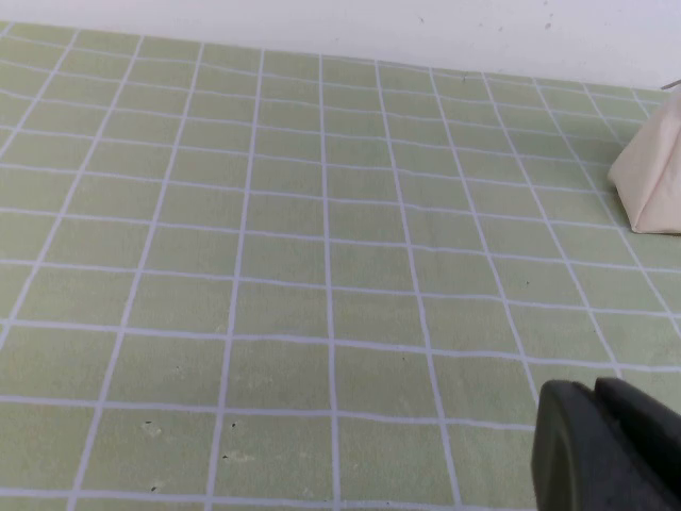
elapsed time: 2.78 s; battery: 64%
In this photo, does the spot at (252, 178) lie less than 8 inches from the point the shot was taken from?
=> No.
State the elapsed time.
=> 2.78 s
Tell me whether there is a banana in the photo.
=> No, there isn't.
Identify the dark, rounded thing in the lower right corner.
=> Part of the gripper
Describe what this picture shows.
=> A green surface with a grid of pale lilac lines stretches toward a whitish background, with a pale pinkish object partly in view at the right edge and dark gripper fingers in the lower right corner.
depth from camera for the spot at (93, 108)
(Unit: inches)
=> 17.3 inches.
